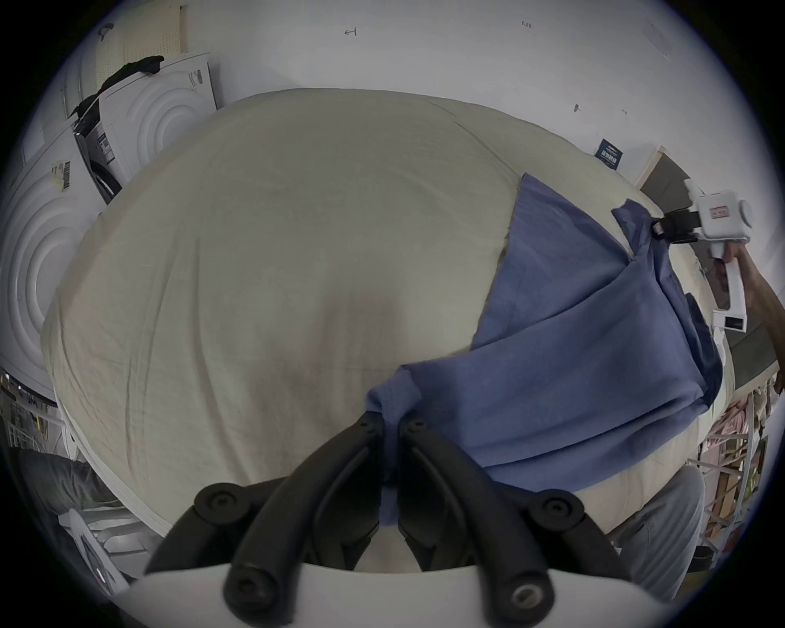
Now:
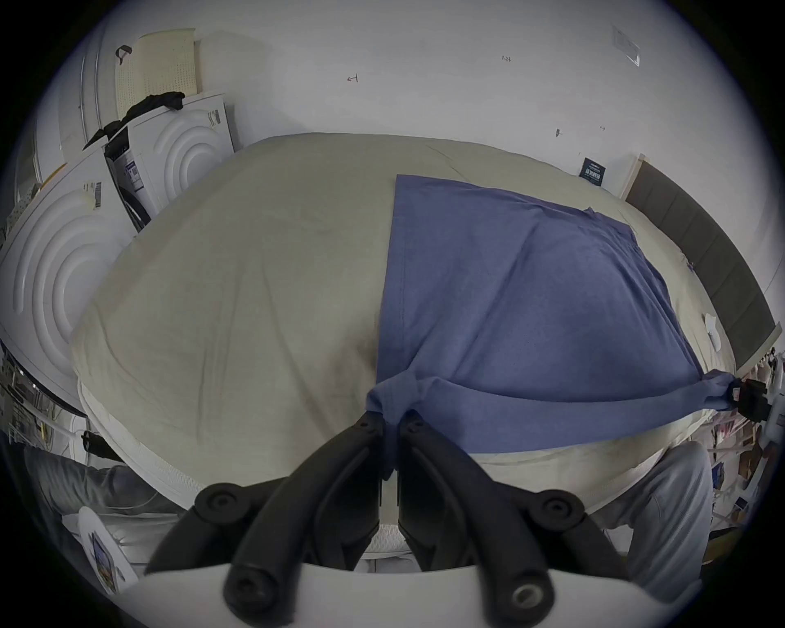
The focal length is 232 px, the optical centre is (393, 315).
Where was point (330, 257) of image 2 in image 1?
[283, 227]
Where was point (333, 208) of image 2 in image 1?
[301, 162]
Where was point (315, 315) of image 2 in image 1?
[248, 317]
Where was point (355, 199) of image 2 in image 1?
[331, 151]
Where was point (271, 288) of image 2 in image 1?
[202, 274]
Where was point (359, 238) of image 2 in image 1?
[326, 199]
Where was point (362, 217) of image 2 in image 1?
[336, 171]
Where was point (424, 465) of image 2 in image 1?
on the gripper
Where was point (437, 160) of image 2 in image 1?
[441, 115]
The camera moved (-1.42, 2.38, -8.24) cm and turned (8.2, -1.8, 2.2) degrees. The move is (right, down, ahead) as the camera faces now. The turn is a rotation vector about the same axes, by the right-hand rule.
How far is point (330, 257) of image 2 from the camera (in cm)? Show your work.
Same point in image 1: (283, 227)
Lens distortion: too large to triangulate
Estimated depth ≈ 26.5 cm
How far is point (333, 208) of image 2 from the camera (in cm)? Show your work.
Same point in image 1: (301, 162)
Lens distortion: too large to triangulate
Estimated depth ≈ 33.5 cm
